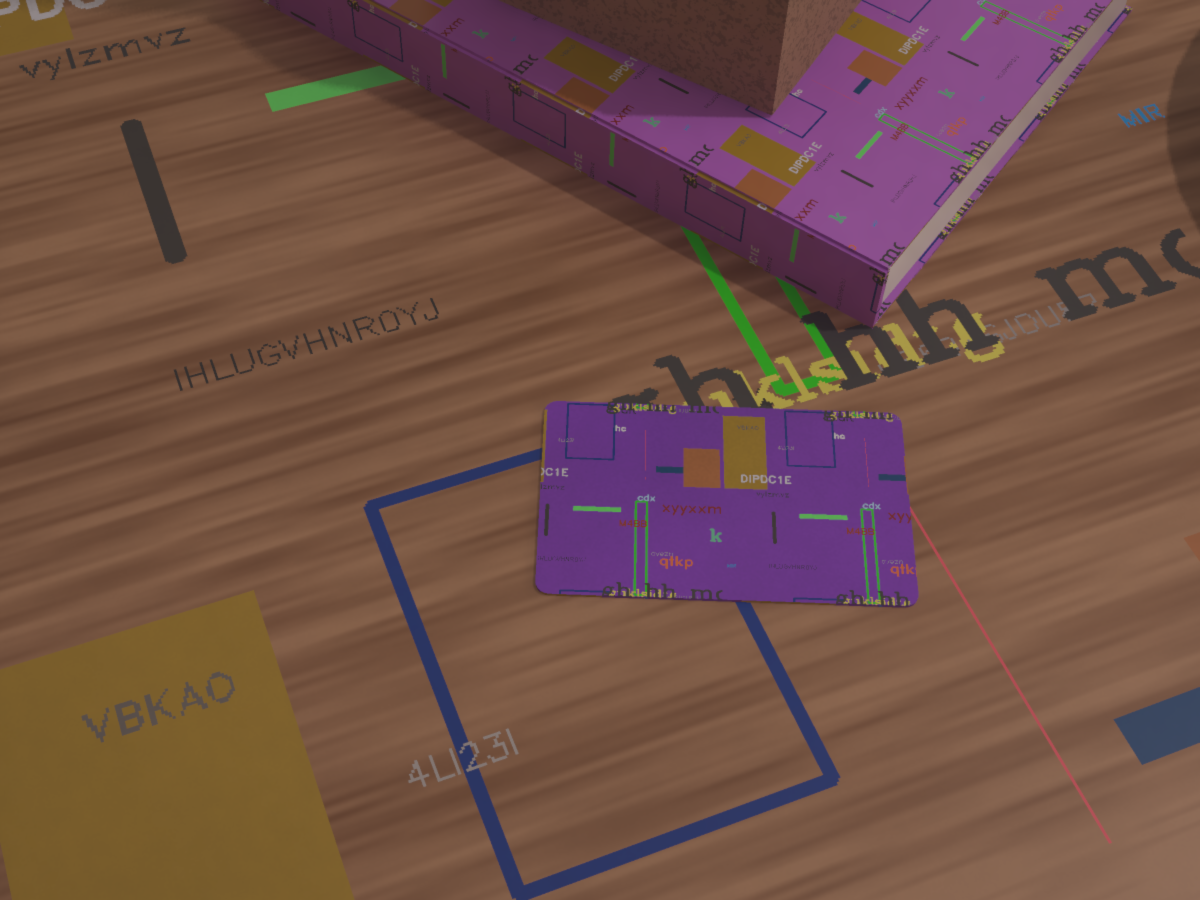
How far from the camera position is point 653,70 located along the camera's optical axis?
452 millimetres

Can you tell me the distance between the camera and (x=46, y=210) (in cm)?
44.6

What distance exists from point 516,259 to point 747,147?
2.58 inches

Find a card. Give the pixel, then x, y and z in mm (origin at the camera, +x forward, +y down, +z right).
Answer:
[725,505], at (397, 13, 29)

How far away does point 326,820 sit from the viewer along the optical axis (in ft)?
1.15

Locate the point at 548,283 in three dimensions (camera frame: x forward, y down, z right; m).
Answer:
(0.436, -0.042, -0.013)

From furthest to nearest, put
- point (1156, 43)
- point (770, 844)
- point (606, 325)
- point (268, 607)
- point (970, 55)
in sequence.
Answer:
1. point (1156, 43)
2. point (970, 55)
3. point (606, 325)
4. point (268, 607)
5. point (770, 844)

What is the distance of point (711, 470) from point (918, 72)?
0.13m

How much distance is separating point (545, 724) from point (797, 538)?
7.4cm

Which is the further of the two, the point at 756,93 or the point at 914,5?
the point at 914,5

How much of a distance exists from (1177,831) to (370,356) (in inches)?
8.42

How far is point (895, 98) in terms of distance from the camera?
448mm

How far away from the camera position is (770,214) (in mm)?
424

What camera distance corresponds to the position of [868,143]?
438 millimetres

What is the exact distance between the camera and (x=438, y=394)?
414mm

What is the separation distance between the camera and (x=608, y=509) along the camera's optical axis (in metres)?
0.40

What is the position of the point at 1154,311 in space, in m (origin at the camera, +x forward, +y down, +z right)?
(0.436, -0.035, 0.141)

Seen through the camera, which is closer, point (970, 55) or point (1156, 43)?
point (970, 55)
